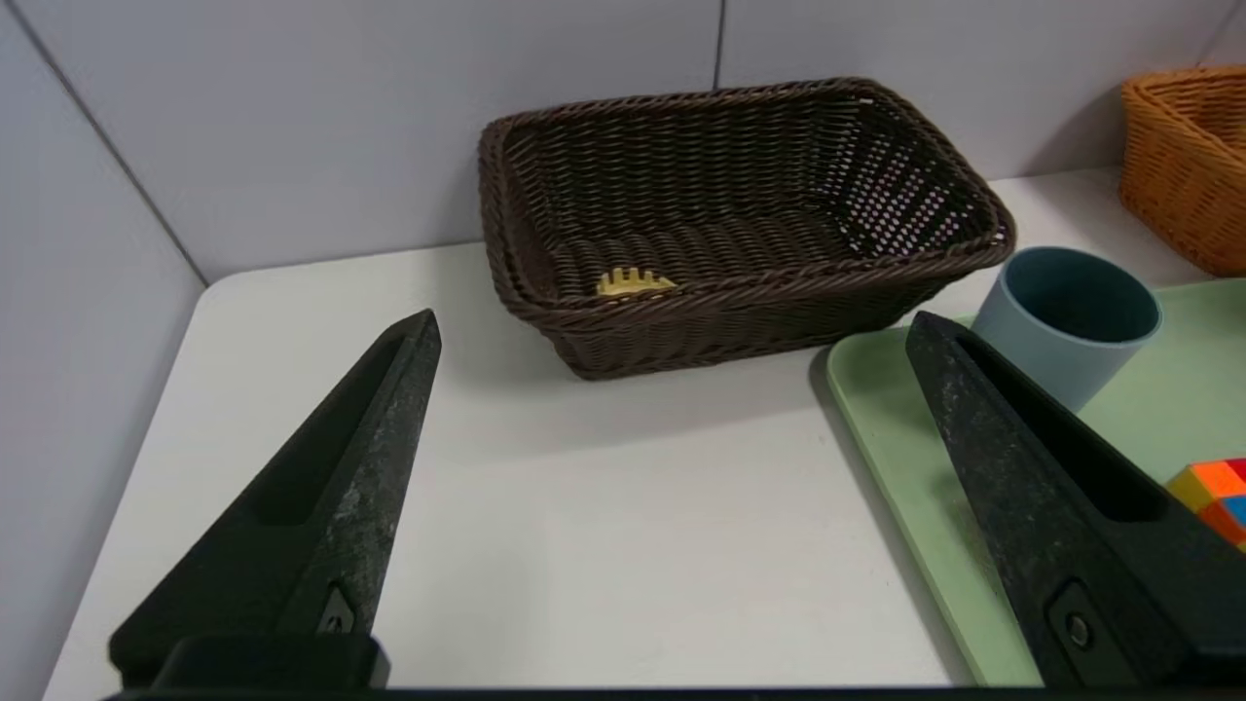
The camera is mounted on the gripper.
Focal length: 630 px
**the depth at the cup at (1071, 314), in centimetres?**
33.9 centimetres

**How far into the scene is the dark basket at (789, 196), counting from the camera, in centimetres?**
50.1 centimetres

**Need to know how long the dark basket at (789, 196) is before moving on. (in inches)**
11.6 inches

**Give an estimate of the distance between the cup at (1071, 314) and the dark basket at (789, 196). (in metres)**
0.220 metres

